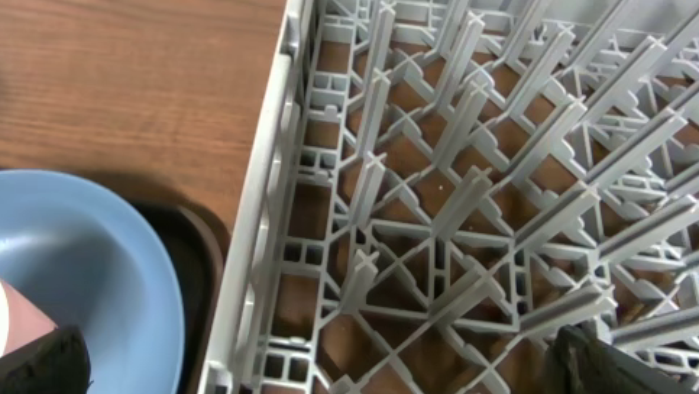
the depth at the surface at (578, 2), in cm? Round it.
38cm.
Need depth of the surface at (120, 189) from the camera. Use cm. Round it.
31cm.
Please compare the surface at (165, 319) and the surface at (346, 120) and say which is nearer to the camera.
The surface at (165, 319).
